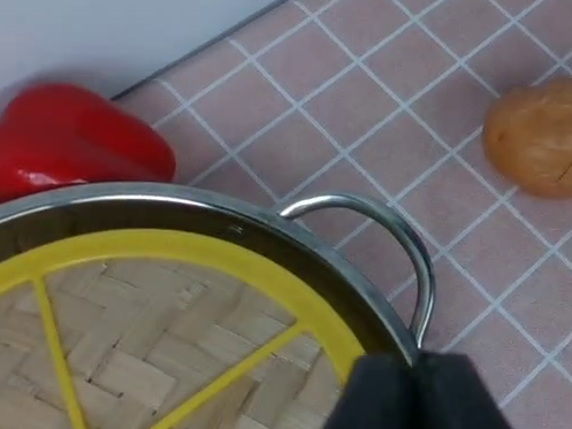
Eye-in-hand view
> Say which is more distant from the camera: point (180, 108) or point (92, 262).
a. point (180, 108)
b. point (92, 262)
a
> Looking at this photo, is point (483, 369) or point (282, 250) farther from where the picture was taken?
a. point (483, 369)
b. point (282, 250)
a
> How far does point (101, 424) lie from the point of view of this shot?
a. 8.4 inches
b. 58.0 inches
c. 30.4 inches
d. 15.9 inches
d
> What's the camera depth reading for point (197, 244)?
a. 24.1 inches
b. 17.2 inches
b
